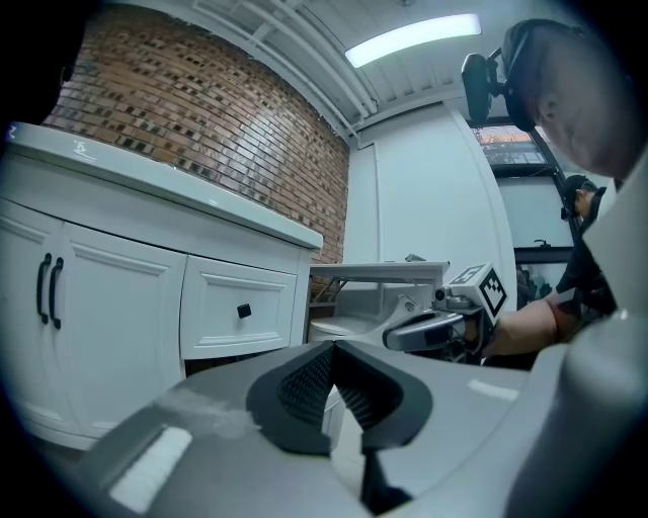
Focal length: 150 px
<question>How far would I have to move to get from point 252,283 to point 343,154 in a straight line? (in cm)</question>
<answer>About 172 centimeters.</answer>
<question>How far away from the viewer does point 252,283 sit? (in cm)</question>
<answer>About 35 centimeters.</answer>
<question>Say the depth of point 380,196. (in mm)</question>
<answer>About 1251 millimeters.</answer>
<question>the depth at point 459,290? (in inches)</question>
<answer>About 7 inches.</answer>
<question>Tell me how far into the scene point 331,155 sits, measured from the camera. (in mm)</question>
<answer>About 1333 millimeters.</answer>
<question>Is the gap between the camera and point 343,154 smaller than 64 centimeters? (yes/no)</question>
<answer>No.</answer>
